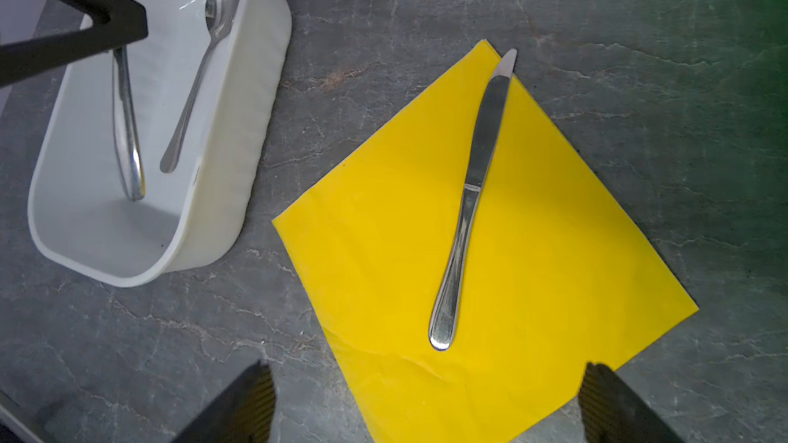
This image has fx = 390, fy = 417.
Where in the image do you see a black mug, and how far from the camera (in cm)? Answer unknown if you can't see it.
unknown
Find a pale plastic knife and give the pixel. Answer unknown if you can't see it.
unknown
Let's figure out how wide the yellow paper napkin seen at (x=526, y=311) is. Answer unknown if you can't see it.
20 cm
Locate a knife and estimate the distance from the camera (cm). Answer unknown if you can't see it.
(x=471, y=202), 25 cm
